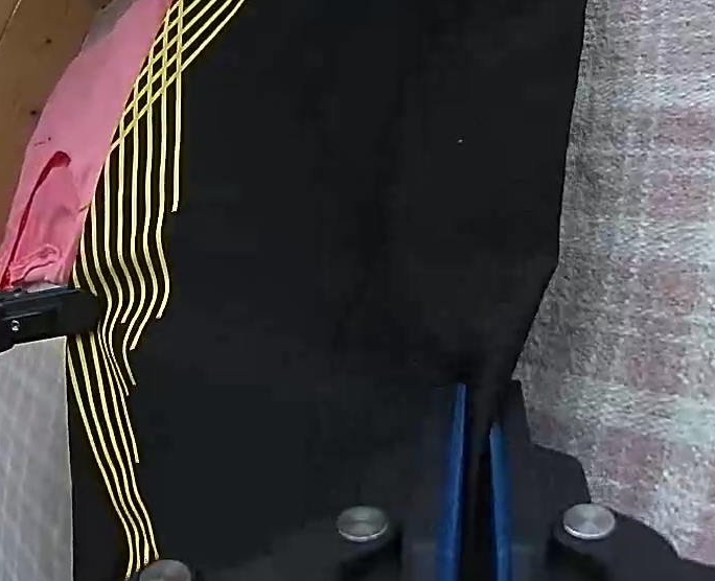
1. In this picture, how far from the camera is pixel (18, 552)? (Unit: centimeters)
44.3
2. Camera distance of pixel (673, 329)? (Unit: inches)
5.5
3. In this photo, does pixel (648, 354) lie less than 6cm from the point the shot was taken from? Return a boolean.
false
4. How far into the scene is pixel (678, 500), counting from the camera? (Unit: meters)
0.129
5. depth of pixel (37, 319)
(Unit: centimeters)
28.1
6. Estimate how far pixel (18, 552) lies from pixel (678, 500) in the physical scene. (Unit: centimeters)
50.2
